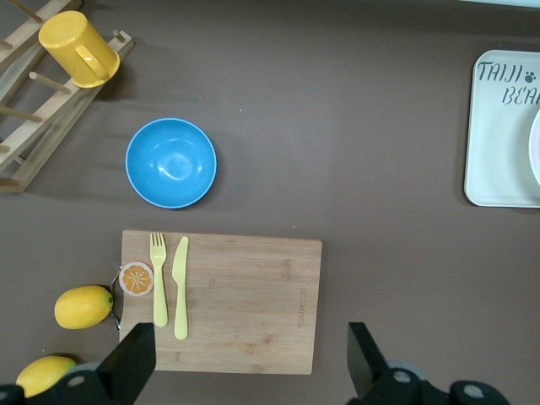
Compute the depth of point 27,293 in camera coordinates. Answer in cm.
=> 53.9 cm
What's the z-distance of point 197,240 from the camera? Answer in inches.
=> 21.1 in
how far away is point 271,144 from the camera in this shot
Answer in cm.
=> 54.6 cm
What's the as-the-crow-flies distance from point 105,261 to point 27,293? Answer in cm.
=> 14.0 cm
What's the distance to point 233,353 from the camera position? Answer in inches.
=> 21.8 in
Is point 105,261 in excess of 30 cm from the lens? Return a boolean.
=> true
